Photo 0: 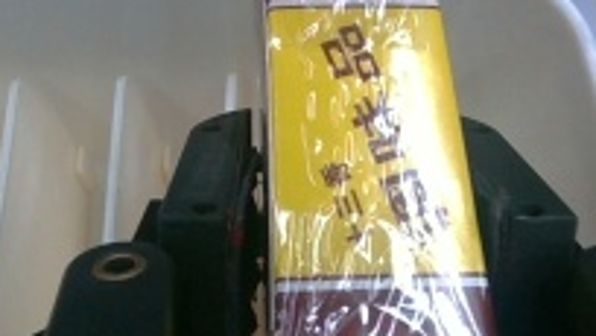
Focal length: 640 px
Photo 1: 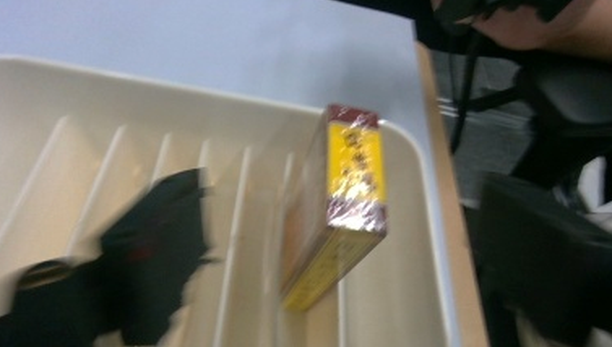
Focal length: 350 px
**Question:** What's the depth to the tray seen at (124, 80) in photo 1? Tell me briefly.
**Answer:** Roughly 18.4 cm.

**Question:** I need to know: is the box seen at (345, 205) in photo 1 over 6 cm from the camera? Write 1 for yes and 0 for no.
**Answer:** 1

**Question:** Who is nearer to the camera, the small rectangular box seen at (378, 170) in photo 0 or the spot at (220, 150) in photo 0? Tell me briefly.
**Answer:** The small rectangular box seen at (378, 170) in photo 0, by the look of it.

